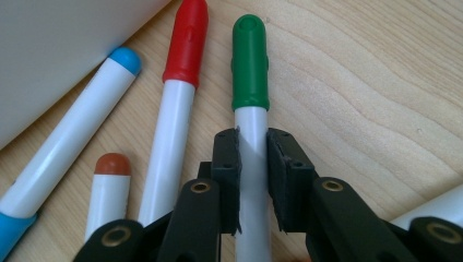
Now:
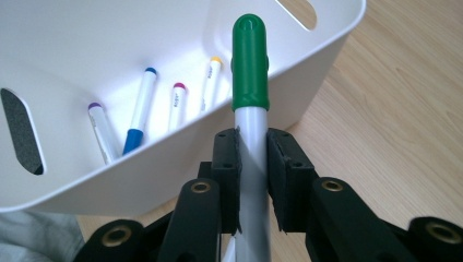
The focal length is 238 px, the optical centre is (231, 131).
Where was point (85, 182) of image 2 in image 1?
out of view
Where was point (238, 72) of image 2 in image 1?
moved
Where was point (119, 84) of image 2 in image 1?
out of view
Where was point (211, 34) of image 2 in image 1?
out of view
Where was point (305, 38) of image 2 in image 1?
out of view
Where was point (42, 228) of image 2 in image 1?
out of view
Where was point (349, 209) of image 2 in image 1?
on the gripper
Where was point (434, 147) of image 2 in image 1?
out of view
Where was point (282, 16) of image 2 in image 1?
out of view
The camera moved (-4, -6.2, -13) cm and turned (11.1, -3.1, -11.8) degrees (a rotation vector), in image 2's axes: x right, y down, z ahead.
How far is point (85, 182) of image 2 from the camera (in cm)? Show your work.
Same point in image 1: out of view, so can't triangulate
Estimated depth ~ 11.5 cm
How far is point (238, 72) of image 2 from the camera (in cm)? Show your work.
Same point in image 1: it moved, so can't triangulate
Estimated depth ~ 10.1 cm
